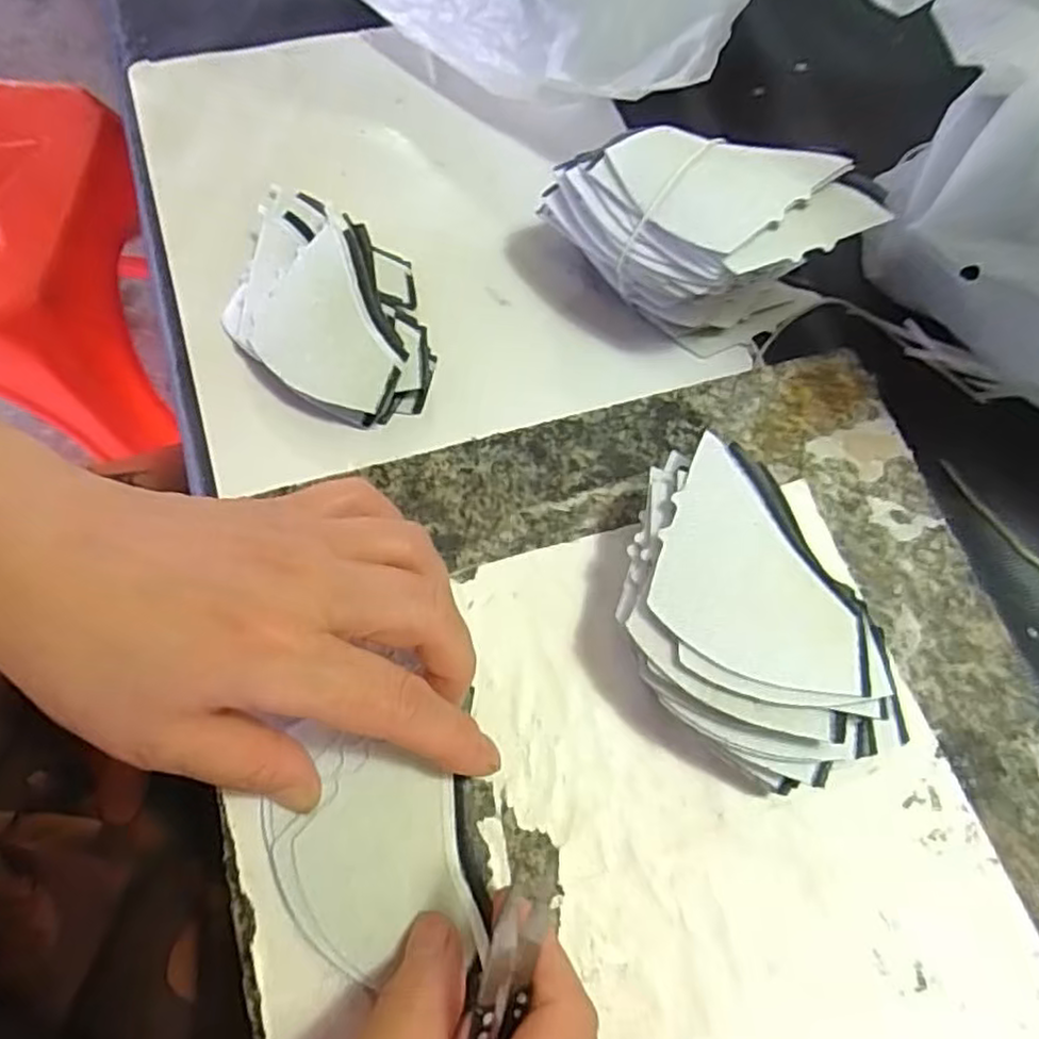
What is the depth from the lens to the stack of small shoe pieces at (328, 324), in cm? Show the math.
Opposite edges: (246, 269), (436, 367)
Actual size parallel to the image plane ~ 10.3 cm
Size in the image = sqrt((436 - 246)**2 + (367 - 269)**2) = 214 px
Focal length ~ 730 px
Depth = focal length * actual size / size in the image = 730 * 10.3 / 214 = 35.1 cm
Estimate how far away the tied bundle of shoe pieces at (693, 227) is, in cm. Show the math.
Opposite edges: (636, 130), (814, 308)
Actual size parallel to the image plane ~ 11.3 cm
Size in the image = sqrt((814 - 636)**2 + (308 - 130)**2) = 252 px
Depth = focal length * actual size / size in the image = 730 * 11.3 / 252 = 32.7 cm
